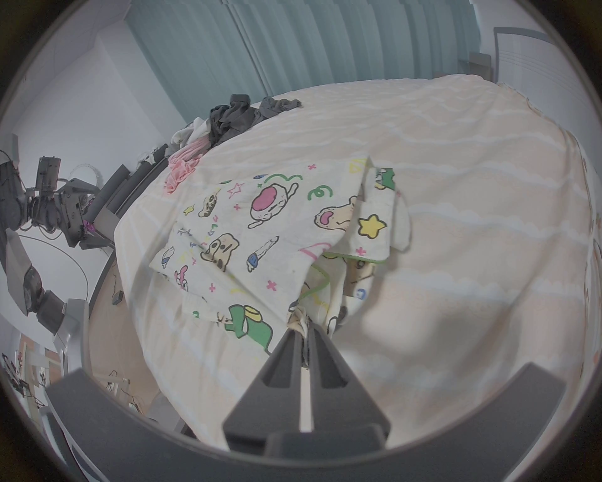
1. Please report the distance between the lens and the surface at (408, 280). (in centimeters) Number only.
11.7
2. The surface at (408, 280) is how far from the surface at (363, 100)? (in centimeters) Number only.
58.0
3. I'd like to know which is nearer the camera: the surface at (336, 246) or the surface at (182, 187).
surface at (336, 246)
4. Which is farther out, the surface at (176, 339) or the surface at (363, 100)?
surface at (363, 100)
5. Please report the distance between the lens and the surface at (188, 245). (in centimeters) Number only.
16.1
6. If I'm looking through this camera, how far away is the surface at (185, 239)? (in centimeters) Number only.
16.9
